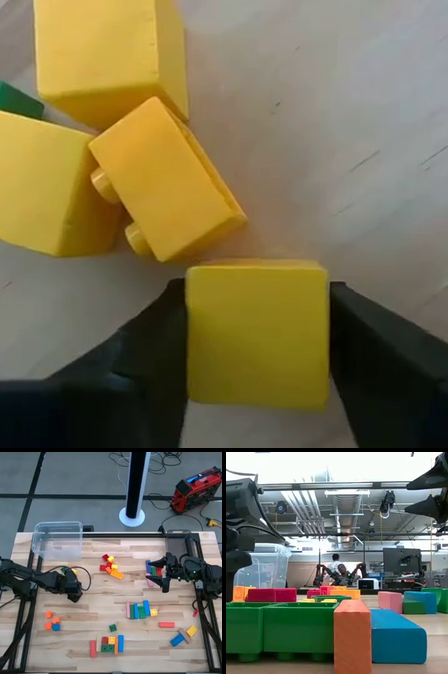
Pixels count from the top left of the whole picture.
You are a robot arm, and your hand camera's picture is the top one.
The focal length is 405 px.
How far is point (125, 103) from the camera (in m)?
0.097
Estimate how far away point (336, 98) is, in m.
0.113
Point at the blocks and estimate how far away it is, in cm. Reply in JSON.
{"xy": [256, 331], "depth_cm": 8.5}
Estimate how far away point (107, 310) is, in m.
0.123
